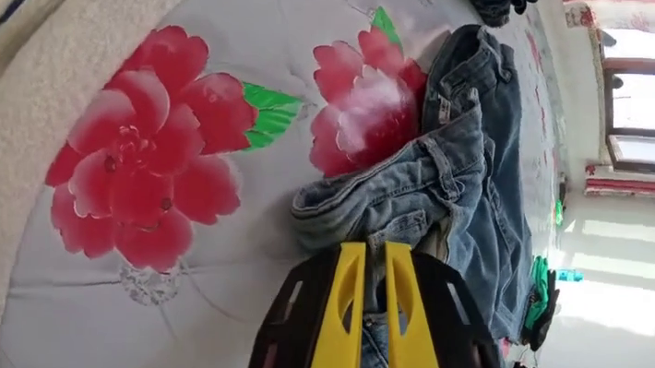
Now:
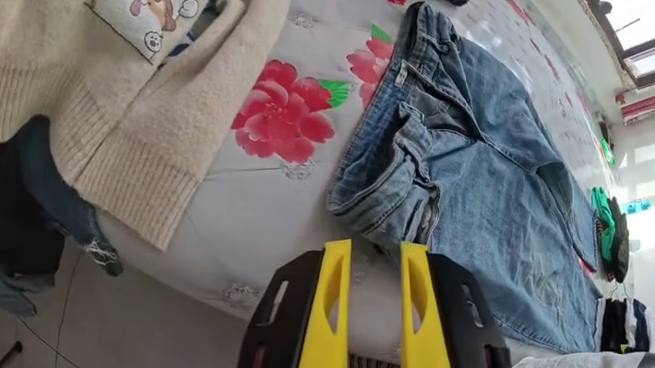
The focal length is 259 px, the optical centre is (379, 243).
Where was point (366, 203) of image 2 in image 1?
moved
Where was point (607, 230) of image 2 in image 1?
[538, 303]
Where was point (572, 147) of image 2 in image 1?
[534, 210]
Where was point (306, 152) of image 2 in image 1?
[176, 246]
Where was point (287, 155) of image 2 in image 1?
[137, 252]
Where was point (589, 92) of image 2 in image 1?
[562, 151]
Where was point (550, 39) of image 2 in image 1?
[549, 90]
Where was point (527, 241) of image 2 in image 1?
hidden
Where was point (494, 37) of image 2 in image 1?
hidden
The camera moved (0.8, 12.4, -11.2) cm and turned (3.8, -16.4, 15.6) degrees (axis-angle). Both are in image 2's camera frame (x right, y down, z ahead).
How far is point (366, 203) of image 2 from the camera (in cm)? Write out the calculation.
Same point in image 1: it moved, so can't triangulate
Estimated depth ≈ 23.5 cm
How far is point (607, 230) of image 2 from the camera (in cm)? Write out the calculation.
Same point in image 1: (538, 303)
Lens distortion: too large to triangulate
Estimated depth ≈ 74.9 cm
